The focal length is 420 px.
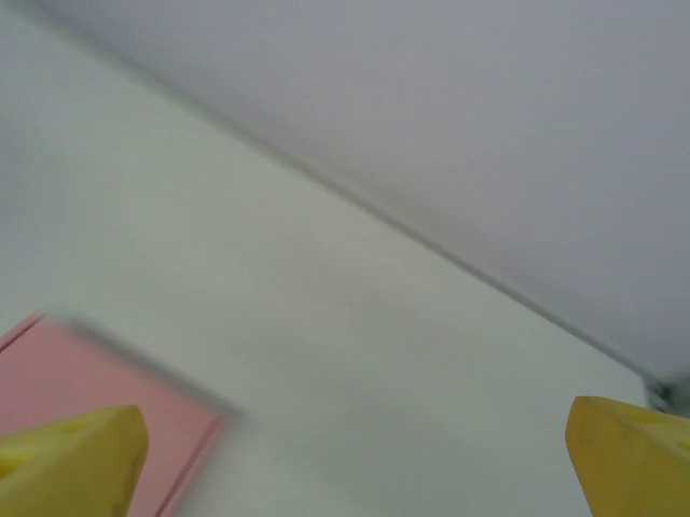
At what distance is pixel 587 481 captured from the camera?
0.288 ft

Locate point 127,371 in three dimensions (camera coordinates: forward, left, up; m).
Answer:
(0.323, 0.170, -0.088)

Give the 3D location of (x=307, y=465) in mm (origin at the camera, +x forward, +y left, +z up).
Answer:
(329, 31, -164)

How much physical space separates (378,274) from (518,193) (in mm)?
182

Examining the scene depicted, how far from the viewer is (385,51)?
1.459 feet

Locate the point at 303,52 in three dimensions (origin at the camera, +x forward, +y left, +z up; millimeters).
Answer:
(480, 50, 236)

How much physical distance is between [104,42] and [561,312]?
708 millimetres

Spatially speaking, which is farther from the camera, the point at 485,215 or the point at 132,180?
the point at 485,215

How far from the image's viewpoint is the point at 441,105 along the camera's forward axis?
0.454 m

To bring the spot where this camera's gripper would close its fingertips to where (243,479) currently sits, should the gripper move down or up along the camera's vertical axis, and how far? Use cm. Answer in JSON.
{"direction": "down", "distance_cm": 12.7}

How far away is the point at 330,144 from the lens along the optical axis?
537mm

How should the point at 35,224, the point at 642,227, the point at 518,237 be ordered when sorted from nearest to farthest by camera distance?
the point at 35,224 → the point at 642,227 → the point at 518,237

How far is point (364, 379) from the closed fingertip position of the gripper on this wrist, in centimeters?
31.4

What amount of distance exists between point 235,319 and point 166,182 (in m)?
0.183

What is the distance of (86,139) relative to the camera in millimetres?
454

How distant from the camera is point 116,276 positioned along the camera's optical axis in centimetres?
36.9

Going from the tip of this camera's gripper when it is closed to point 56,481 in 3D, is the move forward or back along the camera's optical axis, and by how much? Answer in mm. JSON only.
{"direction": "back", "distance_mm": 25}

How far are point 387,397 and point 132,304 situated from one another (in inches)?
9.53

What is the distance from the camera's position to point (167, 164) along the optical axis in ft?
1.563

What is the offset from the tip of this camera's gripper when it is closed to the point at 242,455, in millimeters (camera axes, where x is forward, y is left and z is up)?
(223, 81, -114)

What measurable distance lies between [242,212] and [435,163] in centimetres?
23.0

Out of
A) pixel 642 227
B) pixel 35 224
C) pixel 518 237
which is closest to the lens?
pixel 35 224

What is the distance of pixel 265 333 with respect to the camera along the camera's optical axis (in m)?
0.388

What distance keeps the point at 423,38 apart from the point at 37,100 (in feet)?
1.398

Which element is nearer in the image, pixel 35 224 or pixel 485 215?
pixel 35 224

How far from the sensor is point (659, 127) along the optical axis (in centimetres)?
38.0

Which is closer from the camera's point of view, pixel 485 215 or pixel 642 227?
pixel 642 227
